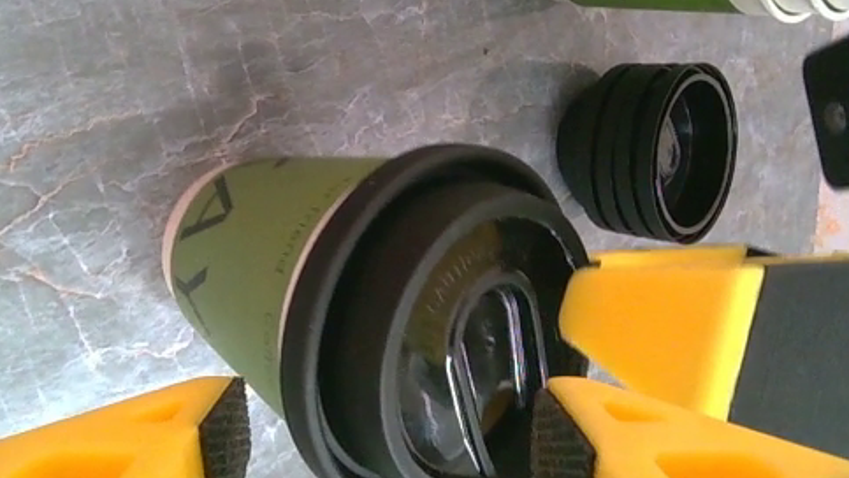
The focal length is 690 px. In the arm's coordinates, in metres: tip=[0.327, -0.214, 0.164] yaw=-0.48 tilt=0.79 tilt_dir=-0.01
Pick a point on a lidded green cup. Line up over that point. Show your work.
Lidded green cup: pixel (241, 246)
Where the gripper would land: (57, 228)
Offset right in the picture ≈ 0.026 m
Offset up in the picture ≈ 0.002 m
Picture right, in the arm's axes = (cos(yaw), sin(yaw)) = (cos(-0.48), sin(-0.48)) = (0.887, -0.462)
Picture up, in the arm's axes = (-sin(yaw), cos(yaw)) = (0.462, 0.887)
Move = offset right * picture right + offset up * picture up = 0.026 * (0.887, -0.462) + 0.002 * (0.462, 0.887) = (0.024, -0.010) m
Goal = tip + move = (0.327, -0.214) + (0.024, -0.010) = (0.351, -0.224) m
Length of the move = sqrt(0.024^2 + (-0.010)^2) = 0.026 m
Already lined up (within 0.02 m)? 0.026 >= 0.02, so no
